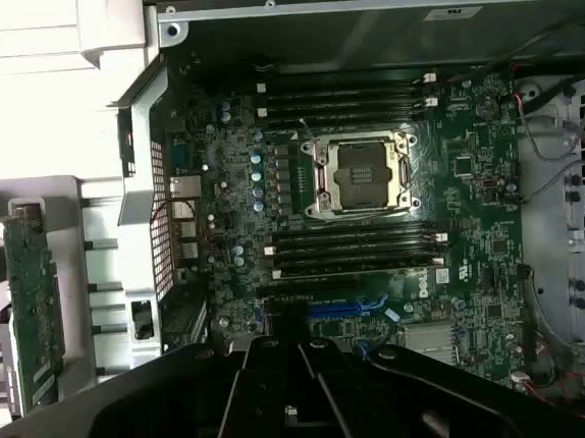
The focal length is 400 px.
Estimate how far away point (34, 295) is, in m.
0.311
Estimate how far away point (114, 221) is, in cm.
36.9
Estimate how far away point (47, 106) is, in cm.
36.5
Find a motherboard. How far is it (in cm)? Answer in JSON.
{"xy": [351, 199], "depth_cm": 35.1}
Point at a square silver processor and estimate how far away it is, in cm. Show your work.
Position in the image: (362, 168)
Edges: (314, 178), (409, 172)
Size in the image = sqrt((409 - 314)**2 + (178 - 172)**2) = 95 px
Real size ~ 8.4 cm
Distance from the camera = focal length * real size / size in the image = 400 * 8.4 / 95 = 35.4 cm
